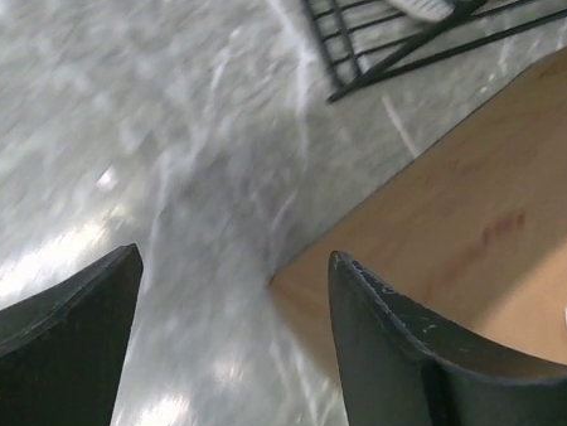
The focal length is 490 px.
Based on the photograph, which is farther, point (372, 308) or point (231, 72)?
point (231, 72)

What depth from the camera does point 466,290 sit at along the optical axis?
156 millimetres

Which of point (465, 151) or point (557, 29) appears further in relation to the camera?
point (557, 29)

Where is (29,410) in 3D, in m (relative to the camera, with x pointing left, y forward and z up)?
(0.041, 0.077, -0.032)

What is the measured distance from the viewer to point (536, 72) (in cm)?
32.6

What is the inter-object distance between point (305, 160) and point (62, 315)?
0.237 meters

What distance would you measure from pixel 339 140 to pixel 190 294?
0.442 ft

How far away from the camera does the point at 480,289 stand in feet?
0.497

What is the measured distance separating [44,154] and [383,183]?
0.690ft

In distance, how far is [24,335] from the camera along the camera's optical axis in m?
0.080

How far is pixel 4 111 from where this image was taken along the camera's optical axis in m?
0.268

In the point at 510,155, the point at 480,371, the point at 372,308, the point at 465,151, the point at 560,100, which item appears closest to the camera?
the point at 480,371

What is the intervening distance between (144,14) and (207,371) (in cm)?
21.9

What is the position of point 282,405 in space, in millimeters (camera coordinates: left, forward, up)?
(1, 312, -121)

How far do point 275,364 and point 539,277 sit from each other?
202mm

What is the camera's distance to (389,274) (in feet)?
0.659

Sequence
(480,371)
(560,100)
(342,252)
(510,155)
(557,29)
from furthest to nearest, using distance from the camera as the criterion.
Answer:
1. (557,29)
2. (560,100)
3. (510,155)
4. (342,252)
5. (480,371)

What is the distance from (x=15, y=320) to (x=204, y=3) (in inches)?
10.14

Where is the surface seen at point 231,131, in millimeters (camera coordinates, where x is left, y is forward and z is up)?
(32, 302, 50)

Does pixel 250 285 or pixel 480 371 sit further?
pixel 250 285

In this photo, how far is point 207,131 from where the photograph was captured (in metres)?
0.298

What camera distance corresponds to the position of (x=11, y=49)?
10.59 inches

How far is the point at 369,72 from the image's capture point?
12.47 inches
